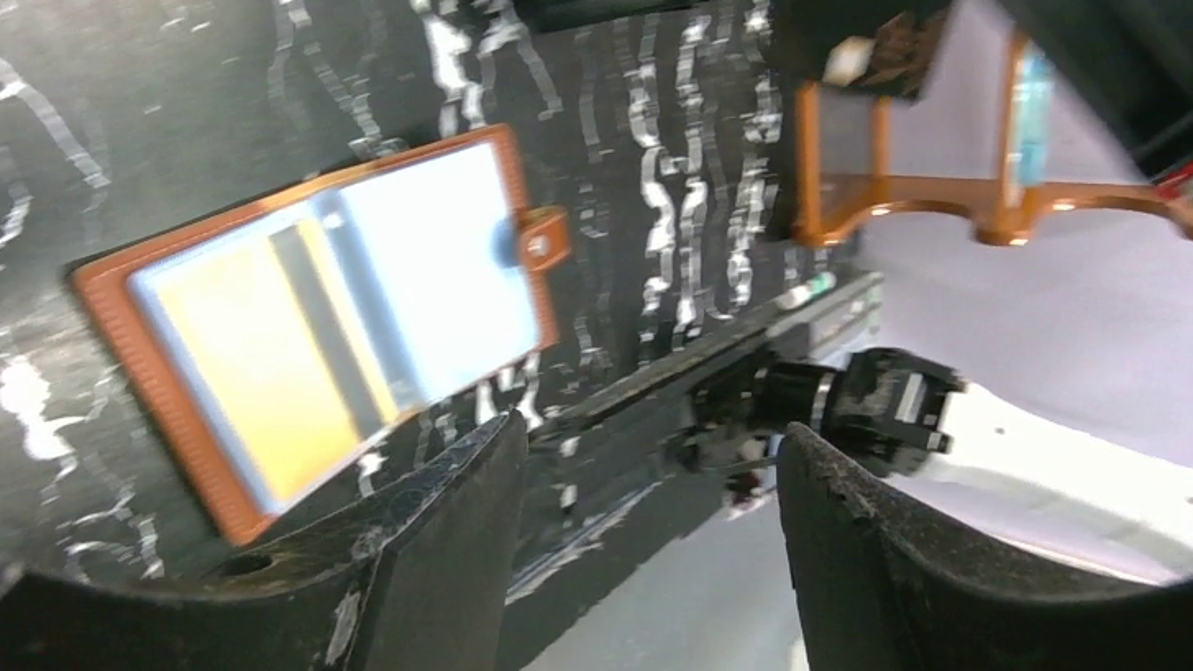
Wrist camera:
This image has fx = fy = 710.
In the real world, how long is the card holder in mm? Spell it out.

one hundred fifty-six millimetres

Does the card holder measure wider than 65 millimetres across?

yes

